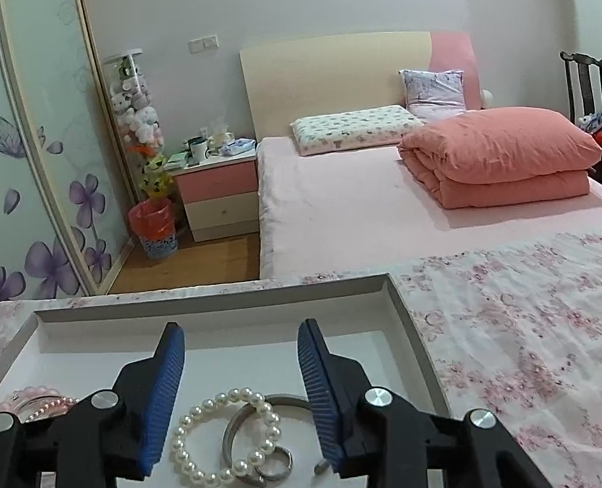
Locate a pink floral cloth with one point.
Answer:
[561,357]

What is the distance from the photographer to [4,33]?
0.88 metres

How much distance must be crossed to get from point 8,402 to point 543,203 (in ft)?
4.52

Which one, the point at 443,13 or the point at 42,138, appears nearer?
the point at 42,138

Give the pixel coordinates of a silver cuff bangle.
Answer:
(234, 429)

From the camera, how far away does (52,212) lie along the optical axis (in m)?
1.29

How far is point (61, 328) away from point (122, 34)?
212.1cm

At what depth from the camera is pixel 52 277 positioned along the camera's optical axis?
4.095ft

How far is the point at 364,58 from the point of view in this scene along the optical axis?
1.87 metres

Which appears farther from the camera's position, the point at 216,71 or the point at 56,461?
the point at 216,71

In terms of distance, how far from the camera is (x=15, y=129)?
3.468 ft

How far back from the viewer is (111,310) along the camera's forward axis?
27.3 cm

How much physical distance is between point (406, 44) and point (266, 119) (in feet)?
3.23

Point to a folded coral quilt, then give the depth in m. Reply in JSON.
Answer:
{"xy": [504, 156], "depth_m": 0.953}

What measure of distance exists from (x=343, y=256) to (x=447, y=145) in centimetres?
47.8

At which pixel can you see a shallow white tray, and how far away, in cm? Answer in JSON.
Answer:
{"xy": [402, 321], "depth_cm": 23.8}

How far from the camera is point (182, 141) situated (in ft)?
6.73

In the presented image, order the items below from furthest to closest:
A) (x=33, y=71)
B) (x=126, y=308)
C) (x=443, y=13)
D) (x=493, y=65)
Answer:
(x=493, y=65) → (x=443, y=13) → (x=33, y=71) → (x=126, y=308)

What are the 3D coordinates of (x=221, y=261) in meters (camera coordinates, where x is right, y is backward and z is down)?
(-0.409, -1.811, 0.090)

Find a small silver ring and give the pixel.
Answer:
(278,463)

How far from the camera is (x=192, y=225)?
1.96 meters

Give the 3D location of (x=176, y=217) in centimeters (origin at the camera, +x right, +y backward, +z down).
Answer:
(-72.9, -202.7, -15.6)

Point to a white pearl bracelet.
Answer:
[187, 435]
